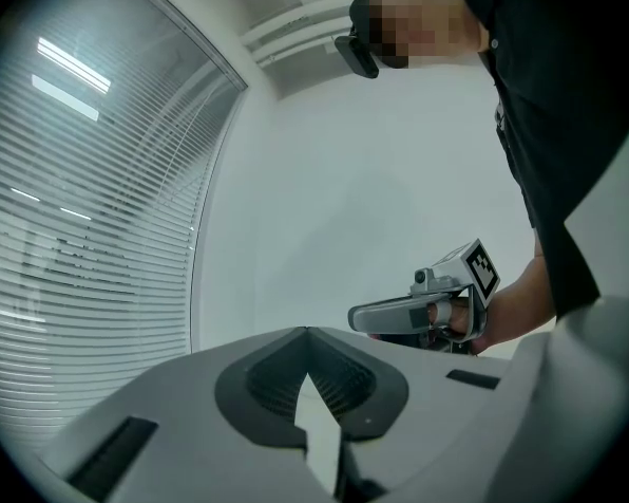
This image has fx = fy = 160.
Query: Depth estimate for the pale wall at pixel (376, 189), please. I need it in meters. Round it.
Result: Approximately 0.59 meters
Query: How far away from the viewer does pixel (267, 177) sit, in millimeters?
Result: Approximately 825 millimeters
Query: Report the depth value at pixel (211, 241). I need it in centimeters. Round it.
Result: Approximately 56 centimeters
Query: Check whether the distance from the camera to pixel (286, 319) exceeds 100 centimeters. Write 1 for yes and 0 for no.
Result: 0
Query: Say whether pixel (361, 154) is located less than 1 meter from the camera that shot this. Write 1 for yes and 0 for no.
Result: 1
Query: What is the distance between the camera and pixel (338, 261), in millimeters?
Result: Approximately 584 millimeters
